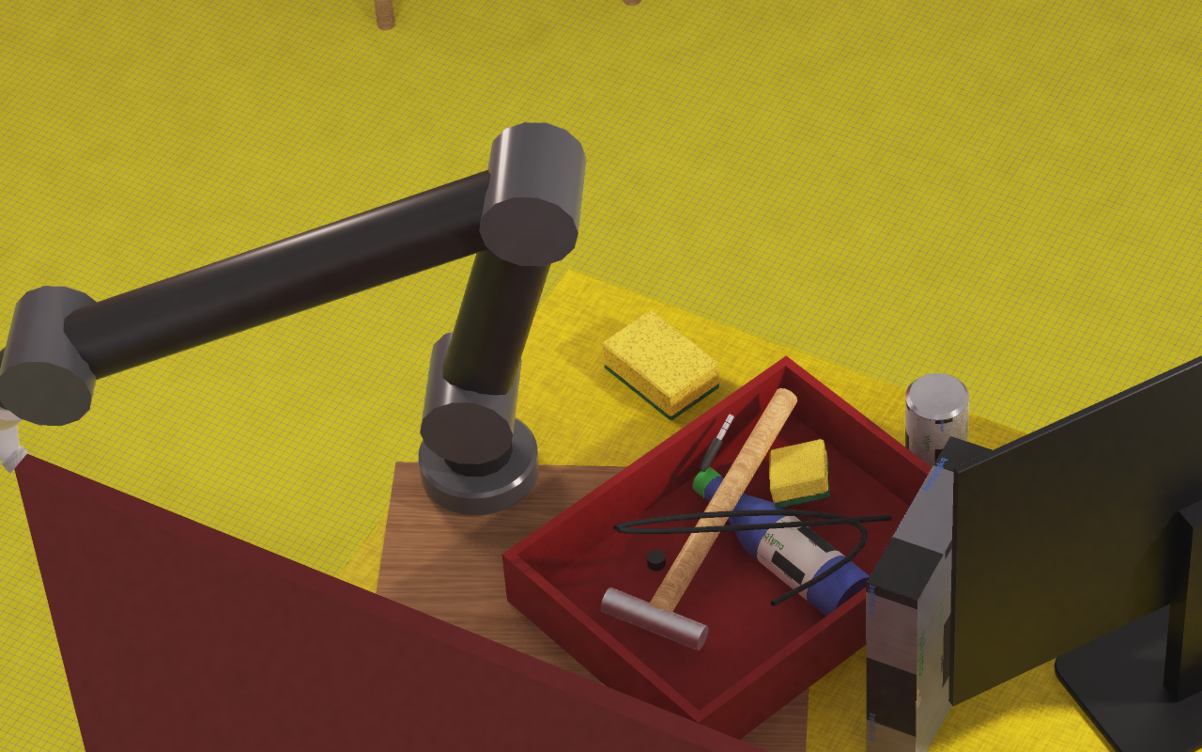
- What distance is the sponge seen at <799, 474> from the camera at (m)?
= 3.96
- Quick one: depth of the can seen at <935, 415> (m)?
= 3.96
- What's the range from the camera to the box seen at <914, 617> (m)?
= 3.62
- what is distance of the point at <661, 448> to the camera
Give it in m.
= 4.01
